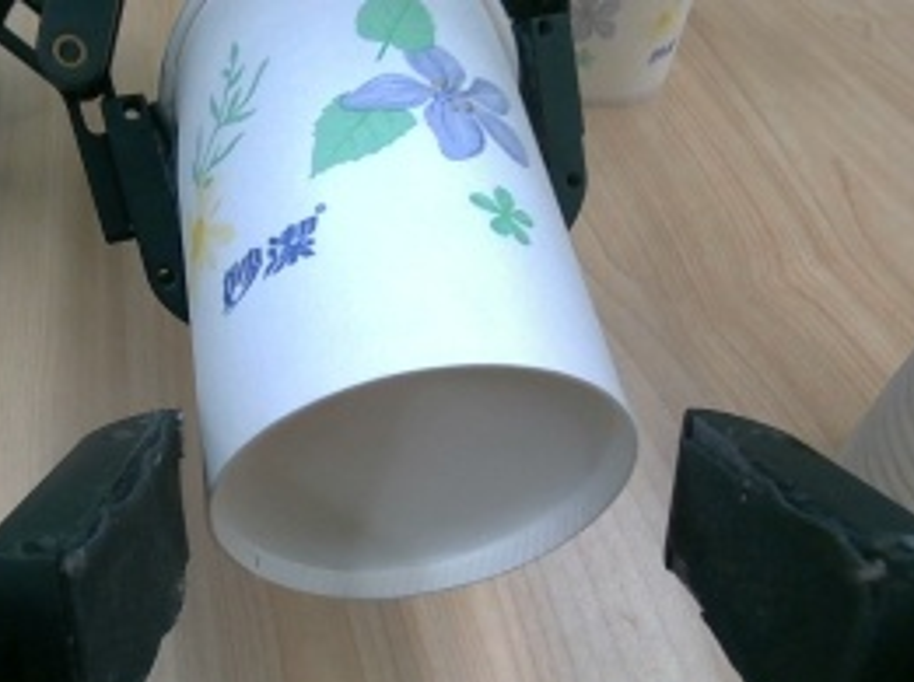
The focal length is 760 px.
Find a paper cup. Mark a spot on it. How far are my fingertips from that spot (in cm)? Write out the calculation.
Where the fingertips would meet: at (425, 477), depth ≈ 11.2 cm
Paper cup: at (334, 323), depth ≈ 8.8 cm
Forward = object depth - fingertip depth = 8.8 - 11.2 = -2.4 cm
Right of the fingertips ≈ -1.2 cm
Down from the fingertips ≈ -2.0 cm
Straight-line distance = sqrt(forward^2 + right^2 + down^2) = sqrt((-2.4)^2 + (-1.2)^2 + (-2.0)^2) = 3.3 cm
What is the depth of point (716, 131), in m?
0.300
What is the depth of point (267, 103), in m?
0.105
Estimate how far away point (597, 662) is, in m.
0.192
